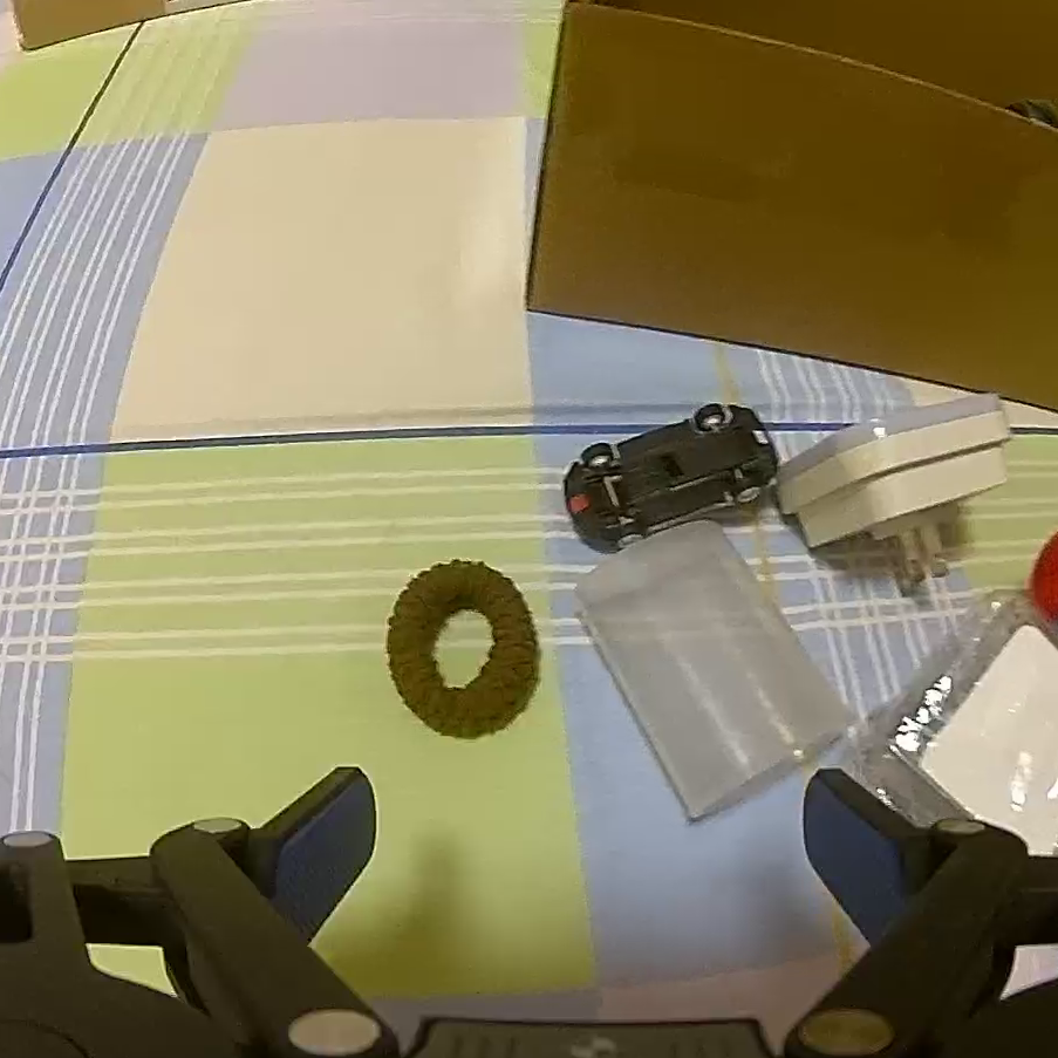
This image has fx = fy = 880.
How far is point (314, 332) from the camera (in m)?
0.292
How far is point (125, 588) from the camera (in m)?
0.241
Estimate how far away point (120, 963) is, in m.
0.188
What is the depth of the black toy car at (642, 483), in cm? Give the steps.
Physical span ≈ 6.6 cm
Endpoints: (568, 509), (767, 440)
Span in the image = √((767 - 568)² + (509 - 440)²) = 211 px
Depth = focal length · physical span / span in the image = 880 · 6.6 / 211 = 27.5 cm
